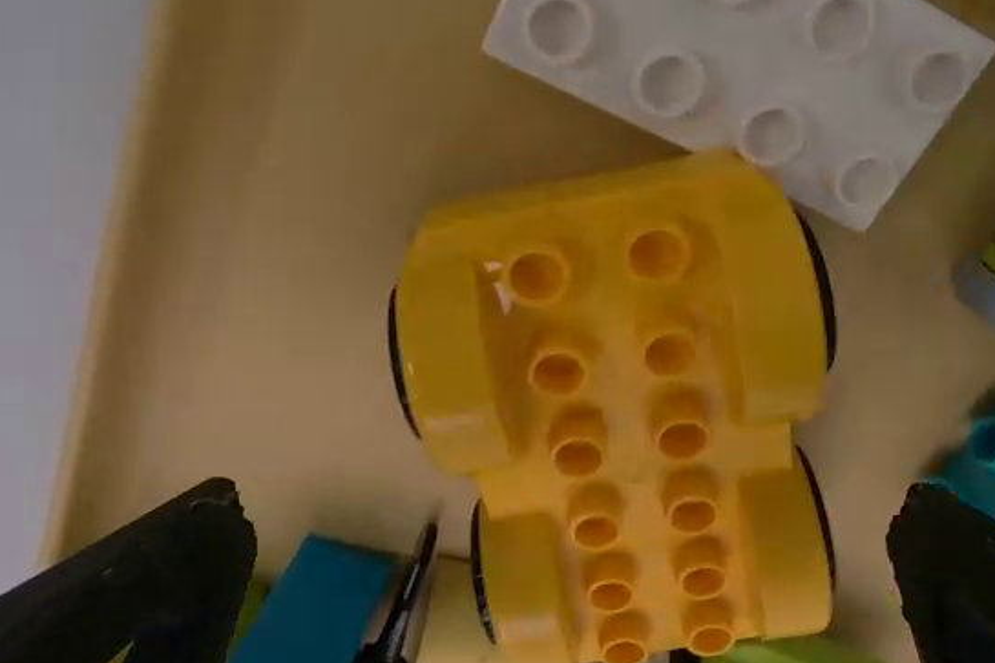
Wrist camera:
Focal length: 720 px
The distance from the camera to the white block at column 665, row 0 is 95mm.
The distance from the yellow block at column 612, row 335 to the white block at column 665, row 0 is 46mm.
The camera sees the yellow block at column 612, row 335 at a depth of 102mm.
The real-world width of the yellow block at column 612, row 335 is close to 54mm.
